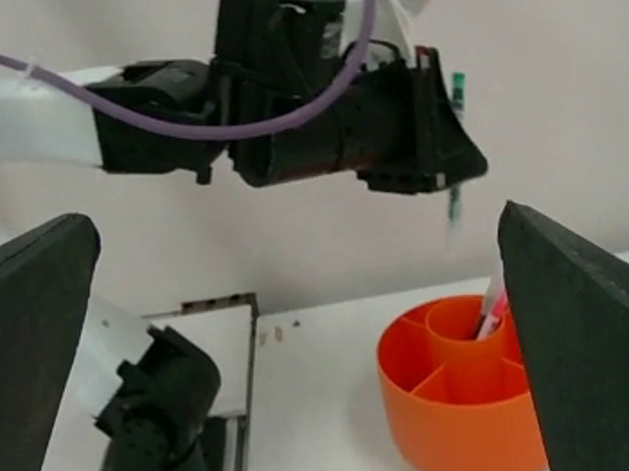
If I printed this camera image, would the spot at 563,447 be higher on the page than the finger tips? No.
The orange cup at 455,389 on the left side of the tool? No.
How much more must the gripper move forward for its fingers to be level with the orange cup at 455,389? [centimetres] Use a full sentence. The forward offset of the orange cup at 455,389 from the gripper's fingertips along the gripper's pointing direction is 11.5 cm.
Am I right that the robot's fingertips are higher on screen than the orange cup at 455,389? Yes.
